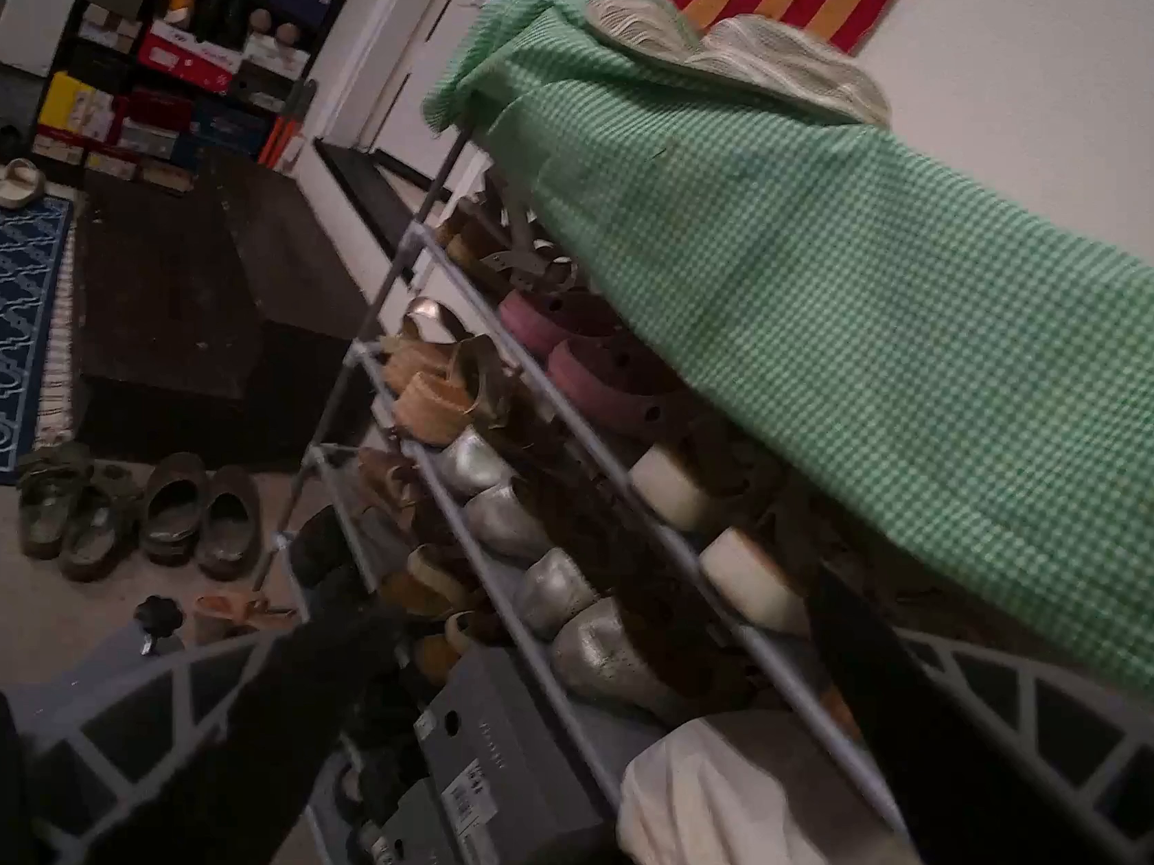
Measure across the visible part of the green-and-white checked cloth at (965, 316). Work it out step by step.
Real size: about 18.0 cm
Edges: (843, 503), (1033, 215)
Size in pixels = sqrt((1033 - 843)^2 + (503 - 215)^2) = 345 px
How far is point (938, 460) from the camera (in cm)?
33.1
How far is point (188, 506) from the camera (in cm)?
109.2
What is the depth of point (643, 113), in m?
0.441
